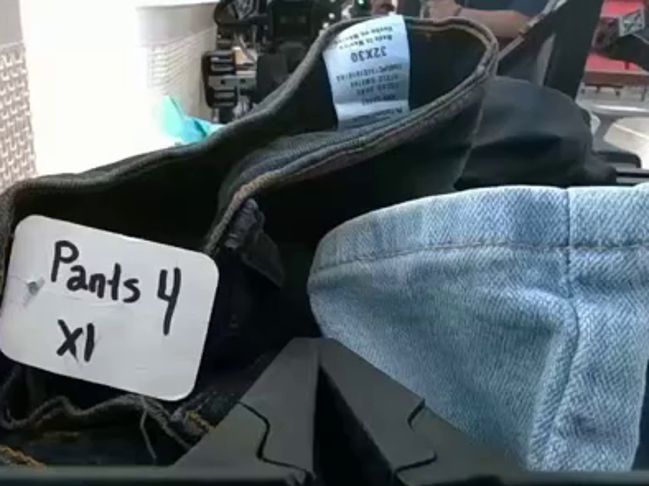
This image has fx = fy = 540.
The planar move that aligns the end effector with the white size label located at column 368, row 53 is 2.5 cm to the right and 6.4 cm up.
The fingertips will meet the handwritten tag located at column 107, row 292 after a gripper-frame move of 4.9 cm to the left, 0.7 cm up and 2.2 cm forward.
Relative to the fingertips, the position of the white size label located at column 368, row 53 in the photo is higher.
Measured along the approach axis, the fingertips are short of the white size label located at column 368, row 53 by 11.1 cm.
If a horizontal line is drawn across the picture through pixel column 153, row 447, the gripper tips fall above it.
